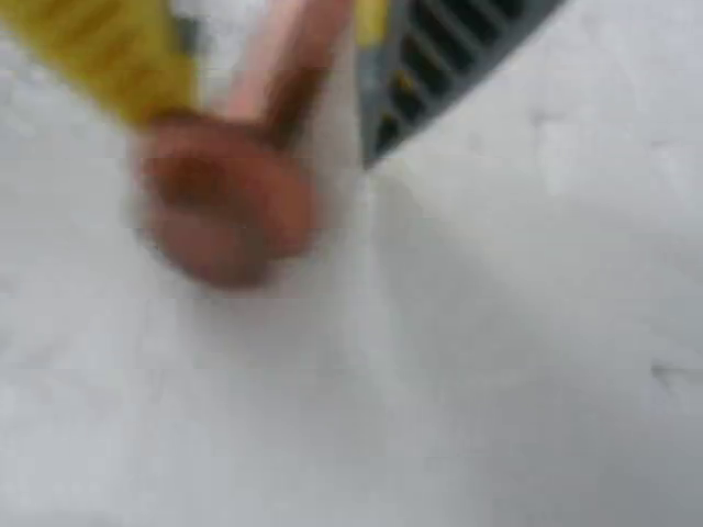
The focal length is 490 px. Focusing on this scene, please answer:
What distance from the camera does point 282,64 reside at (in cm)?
10.8

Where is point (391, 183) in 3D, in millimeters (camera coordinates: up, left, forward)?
(19, -10, 120)

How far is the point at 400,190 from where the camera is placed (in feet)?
0.396

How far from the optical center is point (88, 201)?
0.420ft

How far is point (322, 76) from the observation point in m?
0.111

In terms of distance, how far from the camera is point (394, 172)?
119 millimetres

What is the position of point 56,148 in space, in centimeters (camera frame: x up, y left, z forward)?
(2.8, 7.3, 12.3)

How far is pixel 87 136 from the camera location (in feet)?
0.398

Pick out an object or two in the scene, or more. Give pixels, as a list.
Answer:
- copper bolt [224, 198]

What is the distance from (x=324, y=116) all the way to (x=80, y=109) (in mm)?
58

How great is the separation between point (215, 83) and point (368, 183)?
0.042m

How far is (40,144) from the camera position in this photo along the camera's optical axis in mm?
123

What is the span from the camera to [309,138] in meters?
0.118

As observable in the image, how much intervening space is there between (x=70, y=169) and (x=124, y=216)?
0.017m
